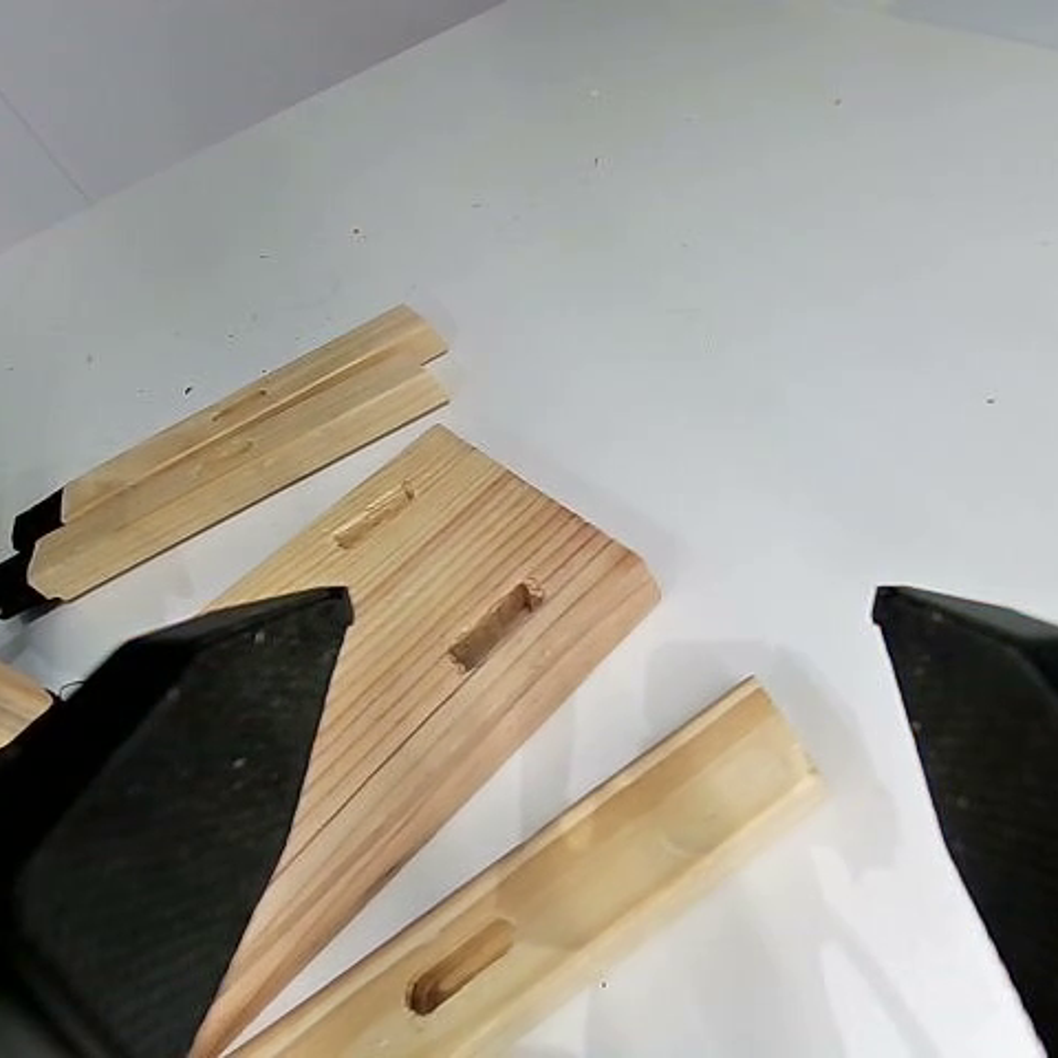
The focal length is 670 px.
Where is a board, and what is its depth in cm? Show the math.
Position in the image: (532, 931)
Opposite edges: (495, 865), (583, 986)
Size in the image = √((583 - 495)² + (986 - 865)²) = 150 px
Physical size ≈ 3.8 cm
Depth = focal length × physical size / size in the image = 670 × 3.8 / 150 = 17.0 cm
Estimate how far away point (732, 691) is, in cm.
20.2
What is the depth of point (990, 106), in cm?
37.3
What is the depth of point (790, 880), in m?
0.179
